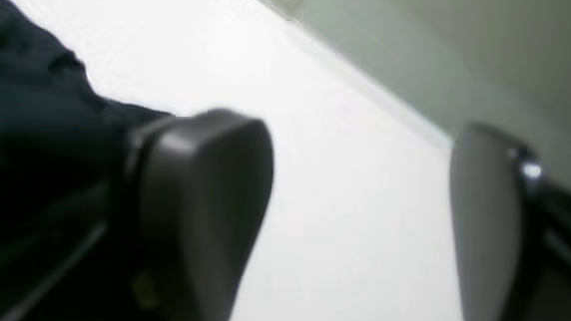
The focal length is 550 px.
Let me know how far beyond the surface at (x=359, y=247) the surface at (x=209, y=43) sits along the viewing direction.

Just about 139 mm.

Let me know how far beyond the surface at (x=306, y=171) the surface at (x=321, y=49) sits along the viewing direction.

Just about 229 mm.

please estimate depth for the surface at (x=226, y=11)

Estimated at 625 mm.

Say how far the surface at (x=306, y=171) is from the surface at (x=321, y=49).

Around 273 mm.

How far is the surface at (x=313, y=3) from me, looking through this camera?

712 mm from the camera.

